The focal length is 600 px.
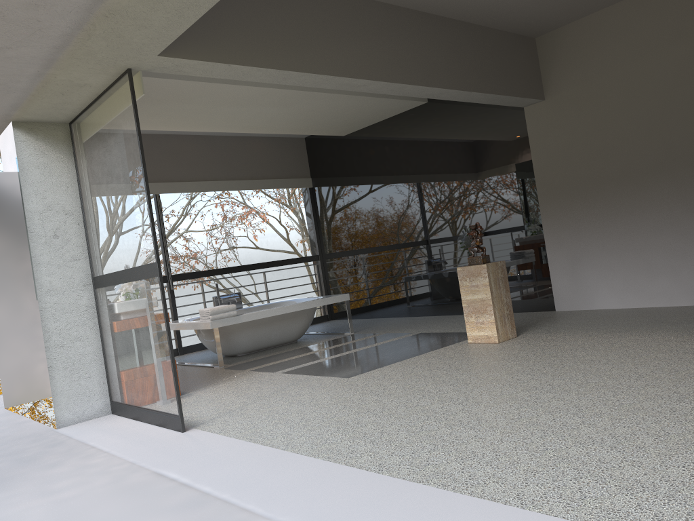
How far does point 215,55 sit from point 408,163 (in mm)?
4551

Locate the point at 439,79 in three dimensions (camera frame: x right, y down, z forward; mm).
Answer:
(832, -1571, 5406)

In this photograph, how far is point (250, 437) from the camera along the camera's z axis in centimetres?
341

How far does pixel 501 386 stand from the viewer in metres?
3.70

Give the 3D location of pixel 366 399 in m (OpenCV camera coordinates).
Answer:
(0.13, 0.94, 3.88)

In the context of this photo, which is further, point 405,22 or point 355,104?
point 355,104

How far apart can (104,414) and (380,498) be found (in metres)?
3.16

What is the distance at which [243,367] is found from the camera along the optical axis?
6.11 metres

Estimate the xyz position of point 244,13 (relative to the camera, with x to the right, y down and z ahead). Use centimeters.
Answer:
(-70, -165, 411)

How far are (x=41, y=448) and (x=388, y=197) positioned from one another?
5.65 m

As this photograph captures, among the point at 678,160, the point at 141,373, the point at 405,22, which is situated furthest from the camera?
the point at 678,160

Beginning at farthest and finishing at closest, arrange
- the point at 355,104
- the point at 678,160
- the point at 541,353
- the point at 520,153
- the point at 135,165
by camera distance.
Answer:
the point at 355,104, the point at 520,153, the point at 678,160, the point at 135,165, the point at 541,353

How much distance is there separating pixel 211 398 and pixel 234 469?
1916mm

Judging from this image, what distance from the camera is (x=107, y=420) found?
4.48 metres

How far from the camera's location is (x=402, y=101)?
24.8ft

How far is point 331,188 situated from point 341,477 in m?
7.15

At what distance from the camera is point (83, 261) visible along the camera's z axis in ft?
15.4

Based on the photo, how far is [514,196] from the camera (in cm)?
697

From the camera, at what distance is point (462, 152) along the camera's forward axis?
7455 millimetres

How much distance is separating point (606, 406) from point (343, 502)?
1.48 metres

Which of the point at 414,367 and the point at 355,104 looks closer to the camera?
the point at 414,367

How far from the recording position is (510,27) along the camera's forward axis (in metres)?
6.11

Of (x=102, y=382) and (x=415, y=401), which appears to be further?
(x=102, y=382)
